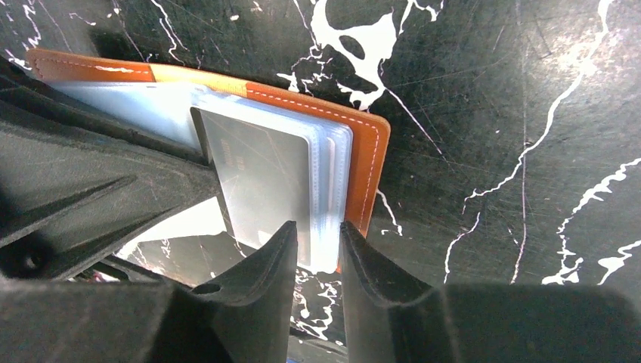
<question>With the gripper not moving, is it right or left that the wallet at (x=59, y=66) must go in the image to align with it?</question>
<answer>right</answer>
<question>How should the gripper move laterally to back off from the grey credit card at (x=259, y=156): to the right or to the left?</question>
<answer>right</answer>
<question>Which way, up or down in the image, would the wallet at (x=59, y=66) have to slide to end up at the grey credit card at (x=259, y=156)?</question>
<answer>down</answer>
